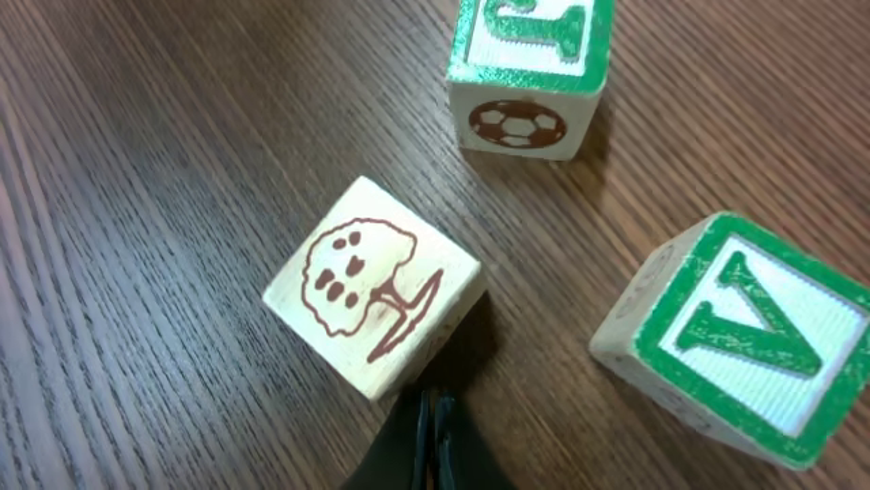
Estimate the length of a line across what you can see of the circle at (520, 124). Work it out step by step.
Actual size ≈ 2.1 cm
Edge pixels: (469, 124), (566, 124)
Size in pixels = 566 − 469 = 97 px
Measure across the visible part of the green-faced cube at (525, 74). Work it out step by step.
Actual size ≈ 2.9 cm
Edge pixels: (447, 66), (604, 82)
Size in pixels = √((604 − 447)² + (82 − 66)²) = 158 px
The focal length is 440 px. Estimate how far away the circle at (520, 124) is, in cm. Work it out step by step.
Depth = focal length × actual size / size in pixels = 440 × 2.1 / 97 = 9.5 cm
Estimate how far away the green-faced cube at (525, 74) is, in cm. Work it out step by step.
Depth = focal length × actual size / size in pixels = 440 × 2.9 / 158 = 8.1 cm
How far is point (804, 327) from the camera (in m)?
0.067
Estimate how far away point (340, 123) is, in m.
0.120
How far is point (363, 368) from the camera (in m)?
0.074
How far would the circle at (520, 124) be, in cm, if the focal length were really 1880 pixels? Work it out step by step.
Depth = focal length × actual size / size in pixels = 1880 × 2.1 / 97 = 40.7 cm
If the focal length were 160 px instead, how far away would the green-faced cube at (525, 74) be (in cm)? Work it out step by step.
Depth = focal length × actual size / size in pixels = 160 × 2.9 / 158 = 2.9 cm
